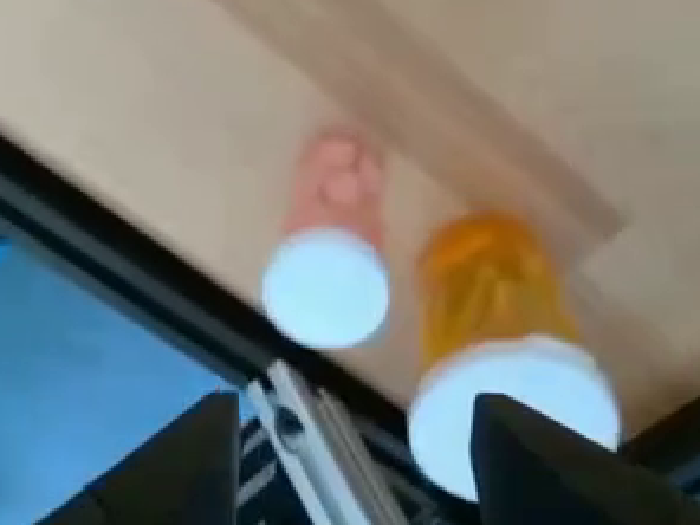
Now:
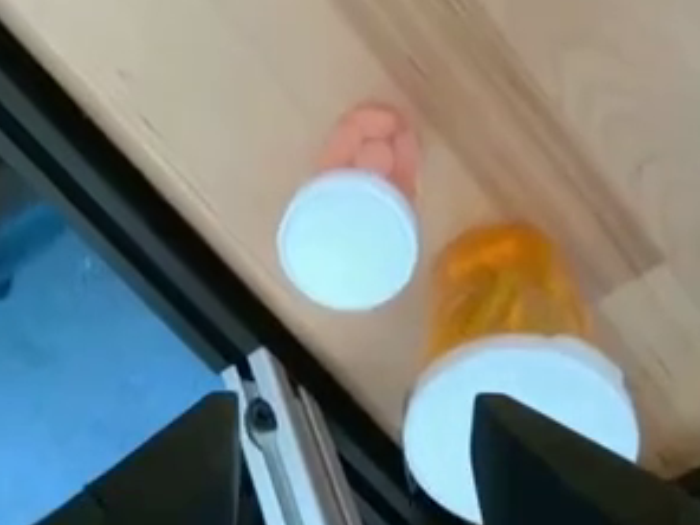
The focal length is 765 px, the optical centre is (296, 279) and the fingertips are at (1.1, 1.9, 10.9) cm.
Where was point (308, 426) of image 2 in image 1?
[333, 423]
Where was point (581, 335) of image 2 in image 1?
[552, 328]
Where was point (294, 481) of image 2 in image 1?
[325, 470]
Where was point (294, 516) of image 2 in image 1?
[329, 500]
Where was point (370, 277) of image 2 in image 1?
[349, 322]
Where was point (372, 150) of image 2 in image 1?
[338, 177]
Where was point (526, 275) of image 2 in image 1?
[499, 268]
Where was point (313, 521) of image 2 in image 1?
[347, 503]
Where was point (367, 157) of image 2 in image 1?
[334, 184]
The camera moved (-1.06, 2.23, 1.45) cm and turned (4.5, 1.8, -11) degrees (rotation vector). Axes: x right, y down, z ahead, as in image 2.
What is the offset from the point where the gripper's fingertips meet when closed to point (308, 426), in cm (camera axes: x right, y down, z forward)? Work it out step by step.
In image 1: (333, 423)
Lens distortion: small
Without the rotation = (333, 423) rotated by (-4.5, -1.8, 11) degrees = (275, 488)
Parallax in y = 488 - 426 = 62 px
Pixels from centre = 488 - 279 = 209 px
Depth = (focal length * move down - pixels from centre * move ahead) / parallax = (765 * 2.23 - 209 * 1.45) / 62 = (1705.95 - 303.05) / 62 = 1402.9 / 62 = 22.6 cm
Right of the camera = (x - centre x) * depth / focal length = (308 - 296) * 22.6 / 765 = 0.4 cm
Down from the camera = (y - centre y) * depth / focal length = (426 - 279) * 22.6 / 765 = 4.3 cm
From the fingertips = (right, down, depth) - fingertips = (0.4, 4.3, 22.6) - (1.1, 1.9, 10.9) = (-0.7, 2.4, 11.7) cm
Would closing now pinch that exact spot? no
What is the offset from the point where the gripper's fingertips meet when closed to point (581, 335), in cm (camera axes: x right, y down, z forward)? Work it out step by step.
In image 1: (552, 328)
Lens distortion: small
Without the rotation = (552, 328) rotated by (-4.5, -1.8, 11) degrees = (508, 434)
Parallax in y = 434 - 335 = 99 px
Pixels from centre = 434 - 279 = 155 px
Depth = (focal length * move down - pixels from centre * move ahead) / parallax = (765 * 2.23 - 155 * 1.45) / 99 = (1705.95 - 224.75) / 99 = 1481.2 / 99 = 15.0 cm
Right of the camera = (x - centre x) * depth / focal length = (581 - 296) * 15.0 / 765 = 5.6 cm
Down from the camera = (y - centre y) * depth / focal length = (335 - 279) * 15.0 / 765 = 1.1 cm
From the fingertips = (right, down, depth) - fingertips = (5.6, 1.1, 15.0) - (1.1, 1.9, 10.9) = (4.5, -0.8, 4.1) cm
Would closing now pinch that exact spot? no
